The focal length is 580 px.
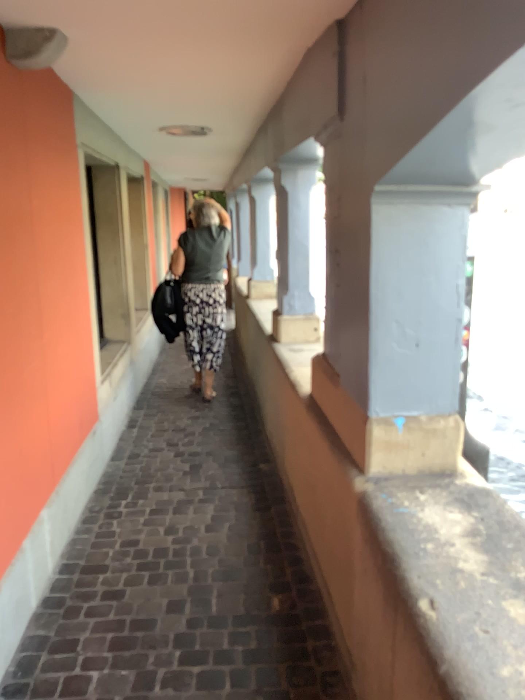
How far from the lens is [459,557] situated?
1.36m

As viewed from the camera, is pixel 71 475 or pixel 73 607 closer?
pixel 73 607

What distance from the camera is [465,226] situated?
1.71m

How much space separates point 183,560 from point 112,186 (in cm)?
306

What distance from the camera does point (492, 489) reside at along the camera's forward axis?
1729mm

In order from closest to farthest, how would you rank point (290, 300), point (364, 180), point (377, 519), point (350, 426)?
point (377, 519)
point (364, 180)
point (350, 426)
point (290, 300)

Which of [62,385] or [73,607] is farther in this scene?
[62,385]

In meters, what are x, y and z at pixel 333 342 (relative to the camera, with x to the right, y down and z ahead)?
(0.25, 0.00, 1.97)

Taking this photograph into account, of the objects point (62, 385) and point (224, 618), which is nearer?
point (224, 618)

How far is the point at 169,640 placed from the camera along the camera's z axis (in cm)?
203

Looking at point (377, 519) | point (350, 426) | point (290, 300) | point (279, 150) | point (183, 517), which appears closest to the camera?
point (377, 519)

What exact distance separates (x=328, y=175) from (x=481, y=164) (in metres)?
0.64

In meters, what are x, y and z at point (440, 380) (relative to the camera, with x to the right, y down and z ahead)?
(0.55, 0.12, 1.76)

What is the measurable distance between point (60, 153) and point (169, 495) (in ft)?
5.92

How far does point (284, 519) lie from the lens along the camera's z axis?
284 centimetres

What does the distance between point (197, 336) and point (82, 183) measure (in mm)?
1747

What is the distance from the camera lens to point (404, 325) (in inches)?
67.0

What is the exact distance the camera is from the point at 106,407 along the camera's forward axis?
360cm

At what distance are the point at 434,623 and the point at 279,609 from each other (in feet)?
3.86

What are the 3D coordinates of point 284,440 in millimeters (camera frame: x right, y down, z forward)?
(121, 514, 3039)

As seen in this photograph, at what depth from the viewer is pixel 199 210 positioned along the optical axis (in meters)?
4.52

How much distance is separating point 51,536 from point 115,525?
14.2 inches

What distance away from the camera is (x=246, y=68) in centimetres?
258
